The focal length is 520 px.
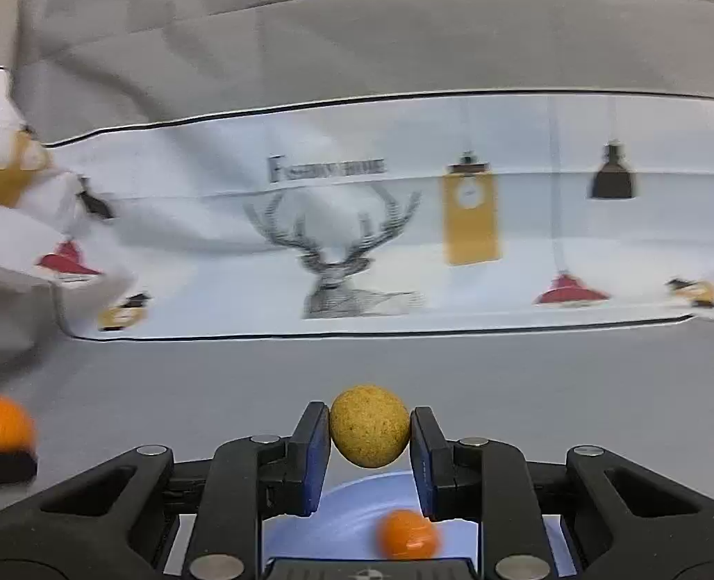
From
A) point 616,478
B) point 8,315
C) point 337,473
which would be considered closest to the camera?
point 616,478

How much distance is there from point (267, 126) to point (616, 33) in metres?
0.413

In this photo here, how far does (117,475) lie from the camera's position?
81 millimetres

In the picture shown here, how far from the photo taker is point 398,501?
0.319 metres

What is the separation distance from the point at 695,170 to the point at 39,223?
0.744 meters

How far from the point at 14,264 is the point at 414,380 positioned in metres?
0.398

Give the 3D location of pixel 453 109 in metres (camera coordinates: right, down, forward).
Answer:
(0.104, -0.198, 0.539)

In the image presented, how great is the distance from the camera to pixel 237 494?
76 millimetres

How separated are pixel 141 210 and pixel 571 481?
1.920ft

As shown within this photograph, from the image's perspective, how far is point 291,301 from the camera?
55.4cm

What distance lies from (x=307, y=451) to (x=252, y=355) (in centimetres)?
38.7

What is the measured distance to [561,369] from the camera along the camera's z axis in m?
0.424

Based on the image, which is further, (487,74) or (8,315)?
(487,74)

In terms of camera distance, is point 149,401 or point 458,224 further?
point 458,224

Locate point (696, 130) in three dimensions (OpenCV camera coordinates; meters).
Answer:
(0.397, -0.189, 0.495)

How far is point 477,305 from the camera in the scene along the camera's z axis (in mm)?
518

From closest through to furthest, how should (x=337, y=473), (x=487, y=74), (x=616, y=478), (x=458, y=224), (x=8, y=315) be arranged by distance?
(x=616, y=478) → (x=337, y=473) → (x=8, y=315) → (x=487, y=74) → (x=458, y=224)

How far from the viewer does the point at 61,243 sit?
49.6 centimetres

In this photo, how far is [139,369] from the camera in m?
0.467

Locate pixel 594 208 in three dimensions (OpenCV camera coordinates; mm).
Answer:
(272, -94, 549)

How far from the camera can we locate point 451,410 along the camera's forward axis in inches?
15.78

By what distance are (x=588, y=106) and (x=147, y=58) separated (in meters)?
0.516

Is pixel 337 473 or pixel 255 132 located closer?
pixel 337 473
